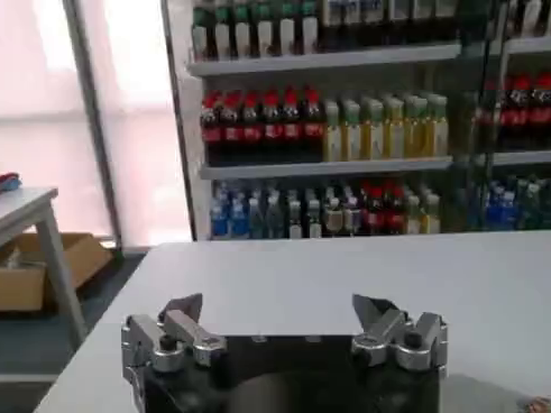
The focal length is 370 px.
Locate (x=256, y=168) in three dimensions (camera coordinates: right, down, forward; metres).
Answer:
(-0.069, -0.131, 1.300)

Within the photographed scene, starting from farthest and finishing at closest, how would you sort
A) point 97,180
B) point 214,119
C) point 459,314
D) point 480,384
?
1. point 97,180
2. point 214,119
3. point 459,314
4. point 480,384

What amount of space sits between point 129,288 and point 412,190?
125.1cm

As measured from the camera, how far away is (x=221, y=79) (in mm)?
1551

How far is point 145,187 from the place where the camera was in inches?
79.43

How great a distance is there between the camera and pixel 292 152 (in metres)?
1.347

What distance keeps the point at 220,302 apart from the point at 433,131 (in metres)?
1.105

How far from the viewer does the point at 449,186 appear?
1368 millimetres

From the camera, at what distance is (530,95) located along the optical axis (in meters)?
1.280

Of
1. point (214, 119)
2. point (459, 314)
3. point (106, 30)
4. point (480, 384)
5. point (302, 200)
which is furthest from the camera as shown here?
point (106, 30)

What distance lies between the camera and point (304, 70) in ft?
5.001

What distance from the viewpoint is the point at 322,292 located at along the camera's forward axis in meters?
0.469

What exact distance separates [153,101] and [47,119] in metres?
0.605

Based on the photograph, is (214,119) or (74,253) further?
(74,253)

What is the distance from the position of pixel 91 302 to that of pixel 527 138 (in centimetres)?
202.9

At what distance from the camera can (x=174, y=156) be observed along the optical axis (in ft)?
6.408

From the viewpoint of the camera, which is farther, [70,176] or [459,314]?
[70,176]

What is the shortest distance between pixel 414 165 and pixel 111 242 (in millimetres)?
1708

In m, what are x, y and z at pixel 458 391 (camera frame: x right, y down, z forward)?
(0.157, 0.159, 0.323)

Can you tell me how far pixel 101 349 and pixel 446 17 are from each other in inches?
53.39

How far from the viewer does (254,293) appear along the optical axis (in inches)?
18.60

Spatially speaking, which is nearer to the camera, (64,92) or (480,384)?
(480,384)

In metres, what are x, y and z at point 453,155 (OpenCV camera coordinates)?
(0.611, -0.175, 1.302)
